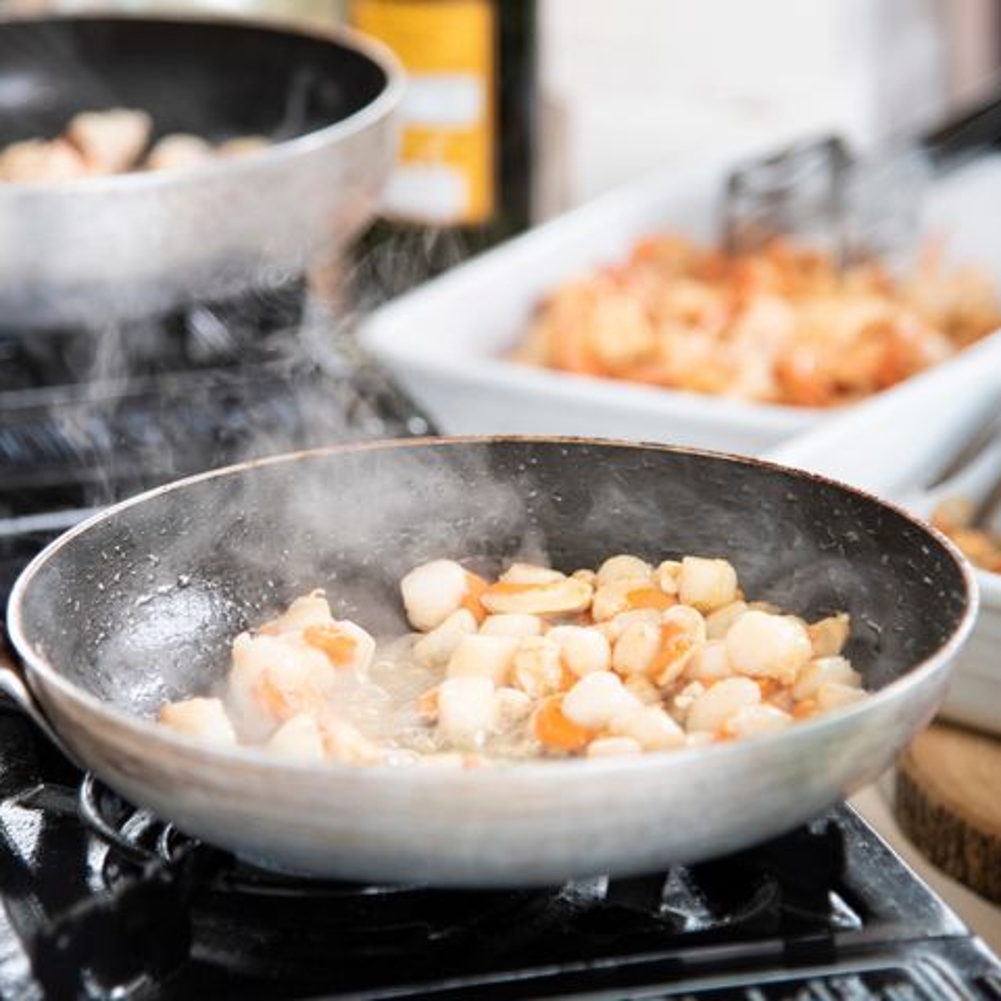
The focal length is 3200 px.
ok so the pan rim seen at (516, 768) and the metal pan interior seen at (480, 514), which one is further away from the camera in this shot The metal pan interior
Can you estimate how long the metal pan interior seen at (480, 514) is in m? 0.295 m
What's the physical length of the pan rim seen at (516, 768) in m? 0.254 m
